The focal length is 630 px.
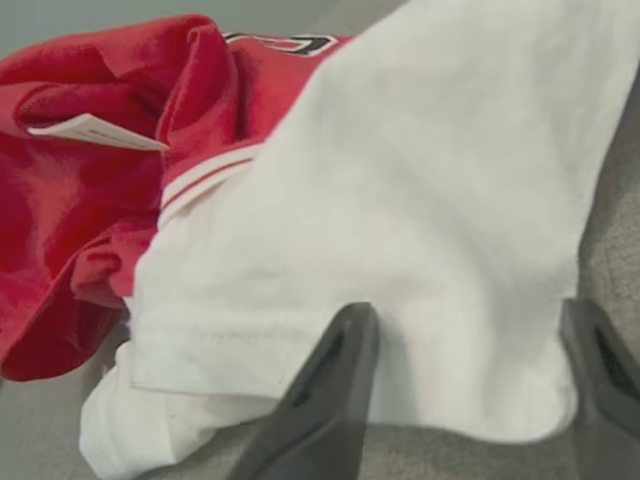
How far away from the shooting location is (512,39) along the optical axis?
4.92 inches

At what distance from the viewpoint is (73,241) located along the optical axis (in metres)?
0.22

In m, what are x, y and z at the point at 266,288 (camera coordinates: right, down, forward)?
(-0.011, 0.011, 0.142)

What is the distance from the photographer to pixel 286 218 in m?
0.14

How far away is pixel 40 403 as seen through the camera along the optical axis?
324 mm

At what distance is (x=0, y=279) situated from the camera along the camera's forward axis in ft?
0.77

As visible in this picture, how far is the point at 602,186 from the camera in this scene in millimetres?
125

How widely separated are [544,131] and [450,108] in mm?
20

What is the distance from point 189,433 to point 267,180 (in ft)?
0.27

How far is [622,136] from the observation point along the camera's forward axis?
0.415ft

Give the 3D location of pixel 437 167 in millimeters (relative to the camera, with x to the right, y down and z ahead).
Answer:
(25, -15, 130)

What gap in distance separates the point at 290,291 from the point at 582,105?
0.07 metres

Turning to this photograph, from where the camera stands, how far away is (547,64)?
0.12m

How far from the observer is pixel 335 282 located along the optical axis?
131mm

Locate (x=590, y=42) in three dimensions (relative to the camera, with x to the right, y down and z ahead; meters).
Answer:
(0.054, -0.040, 0.120)

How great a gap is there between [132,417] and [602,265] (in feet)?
0.49
